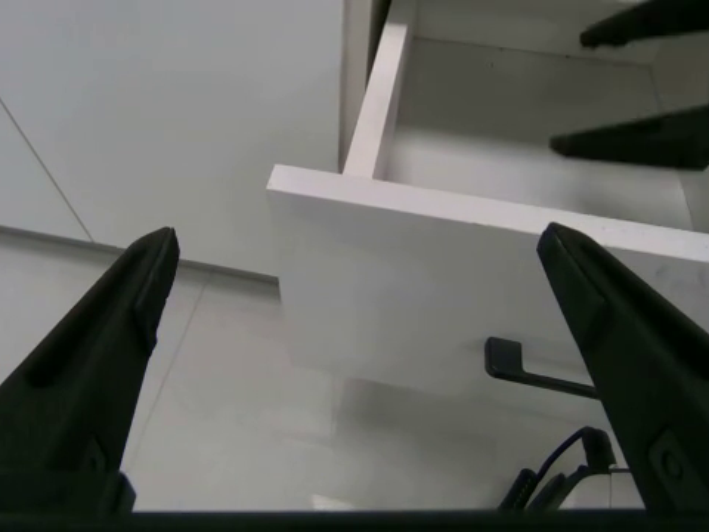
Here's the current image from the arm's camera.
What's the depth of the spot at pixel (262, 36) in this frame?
14.5 inches from the camera.
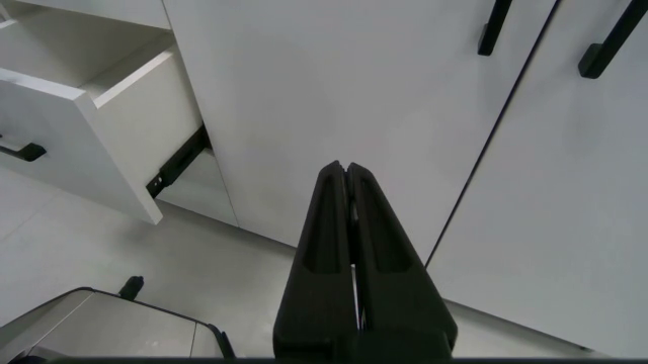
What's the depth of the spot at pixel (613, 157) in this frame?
13.4 inches from the camera.
